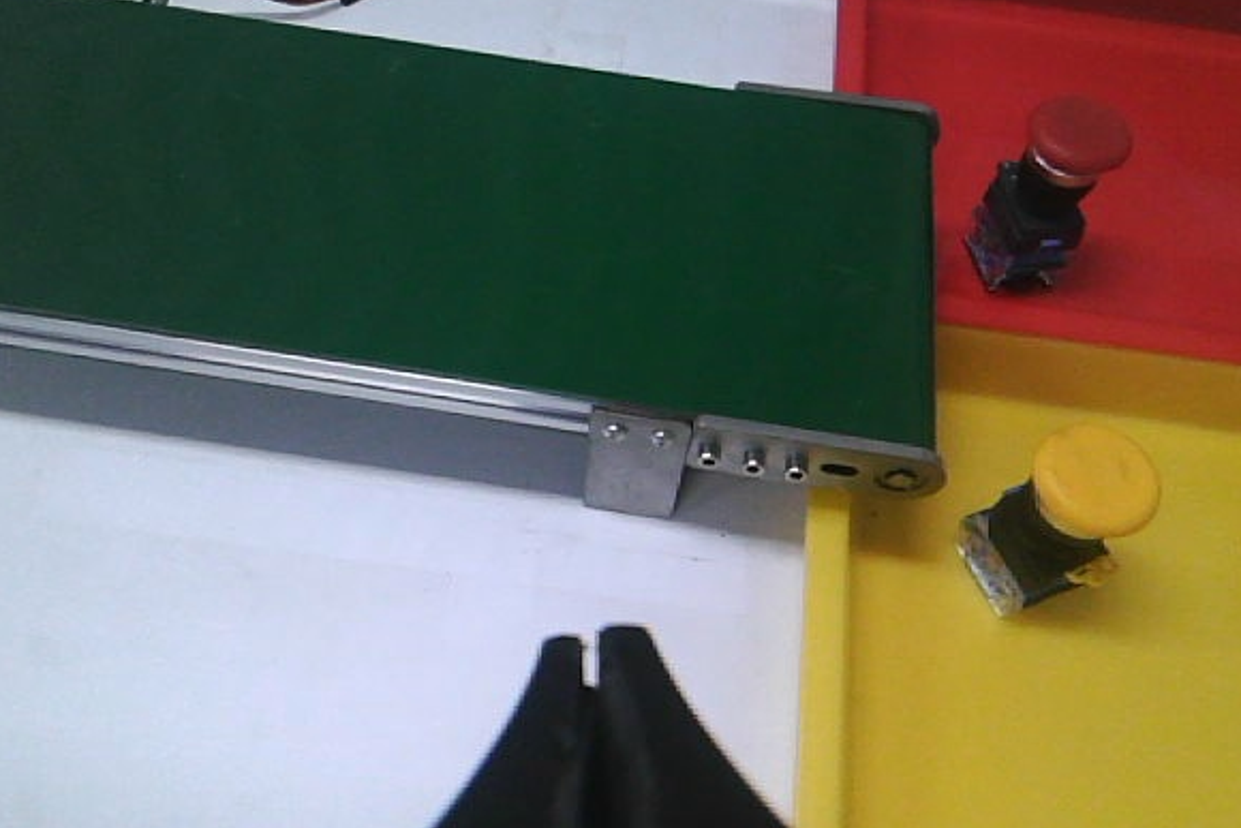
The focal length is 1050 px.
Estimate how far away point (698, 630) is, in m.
0.374
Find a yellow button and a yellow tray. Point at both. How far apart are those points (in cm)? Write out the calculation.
Yellow button: at (1096, 482), depth: about 32.5 cm
Yellow tray: at (1045, 782), depth: about 34.9 cm
Difference in the image plane: about 10.0 cm
Depth difference = 34.9 - 32.5 = 2.4 cm
Straight-line distance = sqrt(difference in the image plane^2 + depth difference^2) = sqrt(10.0^2 + 2.4^2) = 10.3 cm
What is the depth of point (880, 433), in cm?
33.6
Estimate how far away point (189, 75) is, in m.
0.400
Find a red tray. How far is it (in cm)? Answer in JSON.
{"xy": [976, 28], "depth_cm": 53.8}
